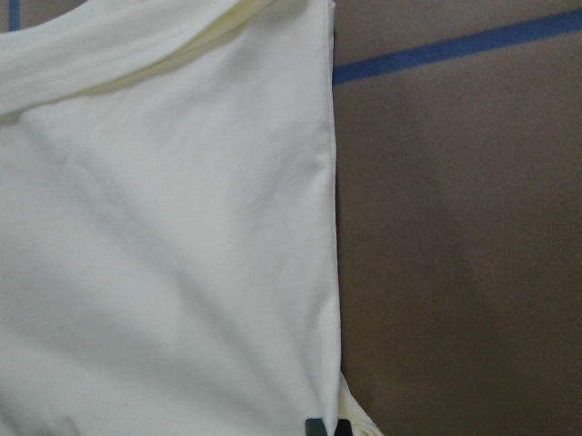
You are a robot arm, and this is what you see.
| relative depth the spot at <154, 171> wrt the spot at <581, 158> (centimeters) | 6 |
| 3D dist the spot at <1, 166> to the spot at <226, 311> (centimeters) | 20 |
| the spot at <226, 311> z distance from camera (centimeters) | 22 |
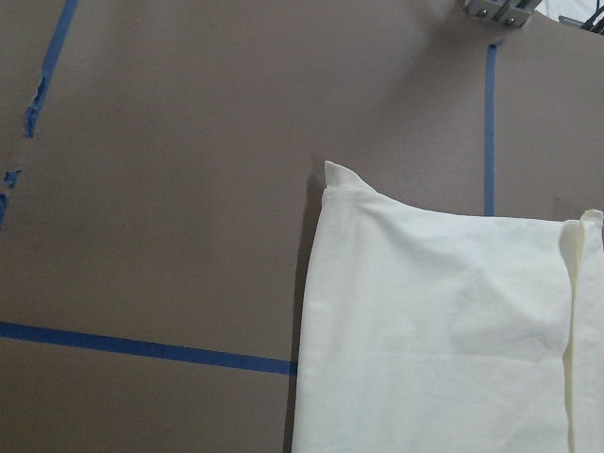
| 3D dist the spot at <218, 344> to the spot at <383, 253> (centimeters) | 15 |
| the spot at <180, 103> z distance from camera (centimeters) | 37 |
